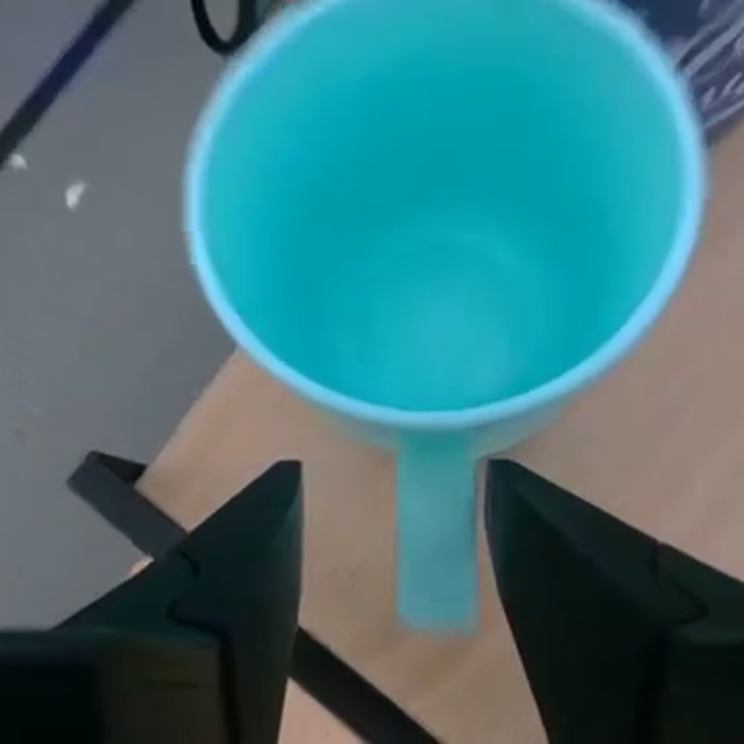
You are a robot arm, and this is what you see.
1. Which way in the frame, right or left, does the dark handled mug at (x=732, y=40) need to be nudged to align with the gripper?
left
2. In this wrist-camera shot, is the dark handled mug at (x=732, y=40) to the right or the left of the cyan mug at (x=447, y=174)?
right
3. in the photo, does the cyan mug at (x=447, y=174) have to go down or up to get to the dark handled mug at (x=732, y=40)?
up
